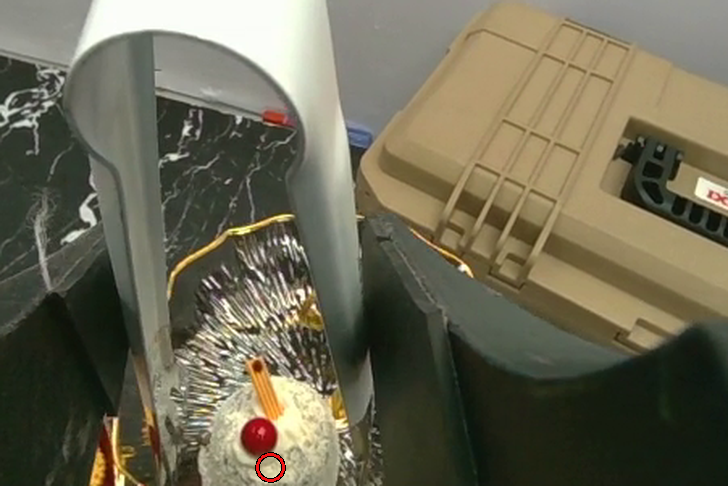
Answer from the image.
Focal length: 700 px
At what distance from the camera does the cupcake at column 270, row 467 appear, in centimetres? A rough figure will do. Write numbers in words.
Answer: Twenty-four centimetres.
